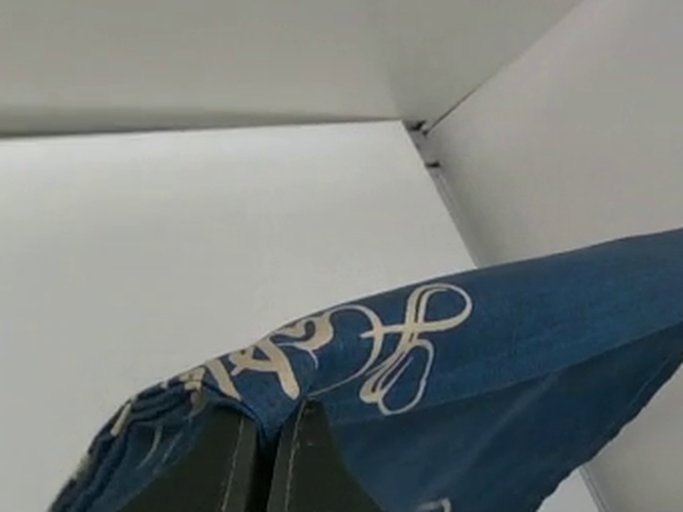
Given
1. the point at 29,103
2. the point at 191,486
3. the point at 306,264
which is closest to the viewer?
the point at 191,486

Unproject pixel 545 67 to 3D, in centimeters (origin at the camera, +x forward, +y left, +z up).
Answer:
(97.9, -24.3, 22.4)

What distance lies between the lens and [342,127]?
985mm

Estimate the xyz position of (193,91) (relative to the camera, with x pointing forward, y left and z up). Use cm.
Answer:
(77.5, 14.4, 15.9)

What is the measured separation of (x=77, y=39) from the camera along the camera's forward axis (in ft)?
2.06

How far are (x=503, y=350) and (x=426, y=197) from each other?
2.754 ft

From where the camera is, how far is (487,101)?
1043mm

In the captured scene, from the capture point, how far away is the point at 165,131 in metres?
0.82

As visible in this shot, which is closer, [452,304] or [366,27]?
[452,304]

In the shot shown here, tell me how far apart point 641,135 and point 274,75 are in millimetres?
414

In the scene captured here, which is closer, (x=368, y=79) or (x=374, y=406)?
(x=374, y=406)

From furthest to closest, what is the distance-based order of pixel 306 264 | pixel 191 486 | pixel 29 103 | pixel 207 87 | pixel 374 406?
pixel 306 264, pixel 207 87, pixel 29 103, pixel 374 406, pixel 191 486

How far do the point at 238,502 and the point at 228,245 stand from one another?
2.313ft

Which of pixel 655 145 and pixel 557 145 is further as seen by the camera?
pixel 557 145

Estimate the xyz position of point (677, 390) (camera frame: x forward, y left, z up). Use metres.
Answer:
(0.906, -0.382, -0.154)

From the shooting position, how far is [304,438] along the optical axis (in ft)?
0.38

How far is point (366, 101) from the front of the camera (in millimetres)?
960

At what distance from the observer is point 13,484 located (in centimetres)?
55.7

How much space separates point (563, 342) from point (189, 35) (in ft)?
1.83

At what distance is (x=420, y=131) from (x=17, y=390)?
0.69 meters

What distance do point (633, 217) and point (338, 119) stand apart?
36.2 centimetres

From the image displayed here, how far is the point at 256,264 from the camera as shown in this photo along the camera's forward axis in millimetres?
799

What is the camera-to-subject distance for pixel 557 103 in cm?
97.4
